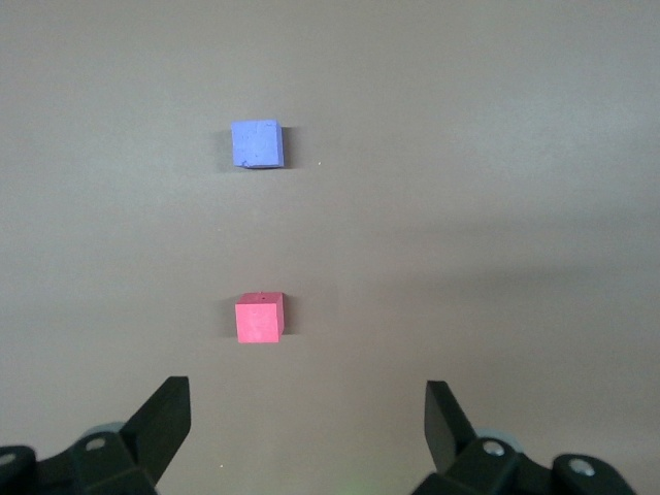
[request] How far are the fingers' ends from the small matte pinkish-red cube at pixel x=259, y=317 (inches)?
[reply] 16.6 inches.
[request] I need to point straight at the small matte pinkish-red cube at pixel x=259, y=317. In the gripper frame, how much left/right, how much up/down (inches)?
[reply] 3.8 inches to the left, 2.6 inches down.
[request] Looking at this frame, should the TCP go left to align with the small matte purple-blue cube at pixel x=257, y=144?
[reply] Yep.
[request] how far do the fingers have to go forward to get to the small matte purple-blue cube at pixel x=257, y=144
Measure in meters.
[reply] 0.386 meters.
